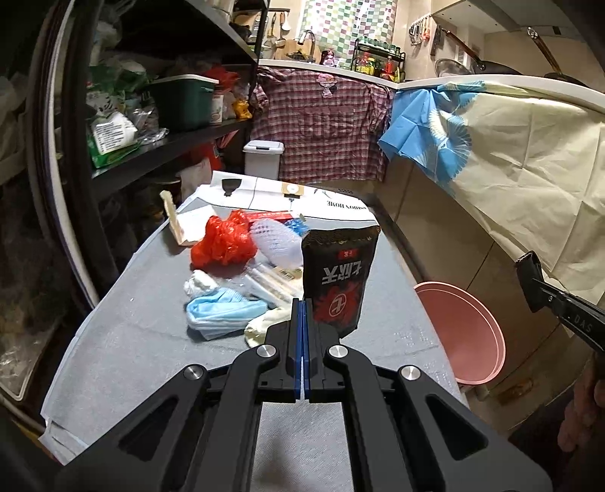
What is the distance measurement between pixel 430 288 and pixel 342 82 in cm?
116.5

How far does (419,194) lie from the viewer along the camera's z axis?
895 mm

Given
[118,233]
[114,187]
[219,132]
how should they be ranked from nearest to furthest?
[114,187], [118,233], [219,132]

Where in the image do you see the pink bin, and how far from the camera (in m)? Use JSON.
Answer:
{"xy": [461, 332], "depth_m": 0.424}

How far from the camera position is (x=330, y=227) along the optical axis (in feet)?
1.626

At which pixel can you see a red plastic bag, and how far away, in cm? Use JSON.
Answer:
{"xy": [223, 238], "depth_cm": 30.4}

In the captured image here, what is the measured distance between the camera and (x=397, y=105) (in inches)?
40.16

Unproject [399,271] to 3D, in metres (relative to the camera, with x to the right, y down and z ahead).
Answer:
(0.168, 0.042, 0.380)

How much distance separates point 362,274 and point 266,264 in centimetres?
23.9

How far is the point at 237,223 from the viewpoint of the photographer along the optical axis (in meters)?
0.365

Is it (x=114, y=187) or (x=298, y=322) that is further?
(x=114, y=187)

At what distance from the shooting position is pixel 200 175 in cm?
71.2

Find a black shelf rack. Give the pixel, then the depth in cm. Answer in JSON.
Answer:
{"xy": [183, 139], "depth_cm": 45.7}

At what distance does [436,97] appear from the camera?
67.7 centimetres

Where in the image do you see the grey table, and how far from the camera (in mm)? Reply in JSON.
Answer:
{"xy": [132, 341], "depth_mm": 198}

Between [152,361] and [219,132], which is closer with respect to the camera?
[152,361]

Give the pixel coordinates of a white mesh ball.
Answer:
(274, 238)

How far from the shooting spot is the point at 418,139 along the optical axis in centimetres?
81.2

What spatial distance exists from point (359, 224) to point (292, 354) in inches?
18.54

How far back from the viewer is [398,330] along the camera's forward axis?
27.8 cm

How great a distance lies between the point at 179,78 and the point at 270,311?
1.998 ft

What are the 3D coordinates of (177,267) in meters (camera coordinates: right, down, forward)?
(-0.190, 0.031, 0.317)

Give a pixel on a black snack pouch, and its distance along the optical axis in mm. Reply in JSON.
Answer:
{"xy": [338, 278], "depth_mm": 137}
